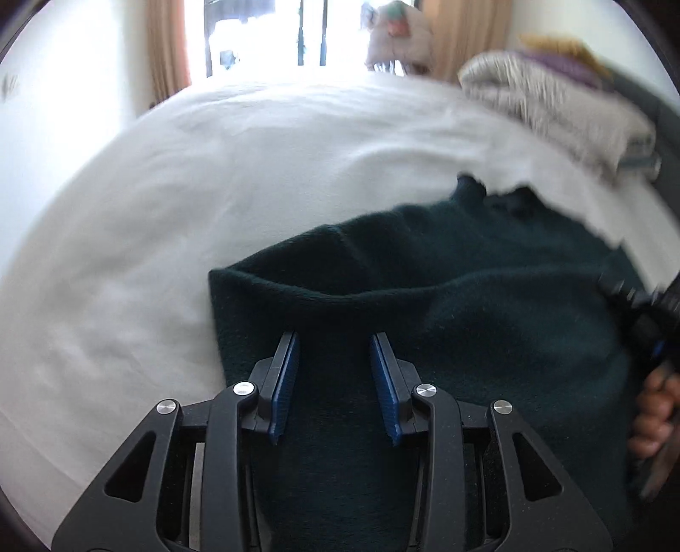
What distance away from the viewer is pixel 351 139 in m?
0.269

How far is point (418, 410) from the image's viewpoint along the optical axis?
69mm

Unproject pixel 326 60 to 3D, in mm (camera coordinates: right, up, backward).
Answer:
(-42, 1642, -1510)

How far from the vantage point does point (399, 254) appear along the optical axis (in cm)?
14.1

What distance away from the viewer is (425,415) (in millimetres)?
66

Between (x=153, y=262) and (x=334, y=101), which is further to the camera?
(x=334, y=101)

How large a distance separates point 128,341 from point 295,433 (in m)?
0.102

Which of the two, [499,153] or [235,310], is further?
[499,153]

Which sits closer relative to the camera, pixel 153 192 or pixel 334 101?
pixel 153 192

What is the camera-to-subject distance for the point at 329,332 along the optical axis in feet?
0.367

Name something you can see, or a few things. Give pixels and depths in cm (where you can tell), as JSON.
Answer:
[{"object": "folded duvet", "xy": [548, 106]}, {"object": "white-sheeted bed", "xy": [254, 178], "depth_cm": 20.6}]

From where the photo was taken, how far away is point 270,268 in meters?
0.126

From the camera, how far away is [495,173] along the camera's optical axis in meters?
0.250

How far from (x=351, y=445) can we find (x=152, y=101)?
1.973 m

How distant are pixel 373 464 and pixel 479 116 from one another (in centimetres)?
67.1

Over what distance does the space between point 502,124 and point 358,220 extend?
61.1 centimetres

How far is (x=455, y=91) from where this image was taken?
2.330 feet

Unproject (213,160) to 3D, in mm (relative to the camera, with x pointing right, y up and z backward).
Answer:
(-120, 115, -229)
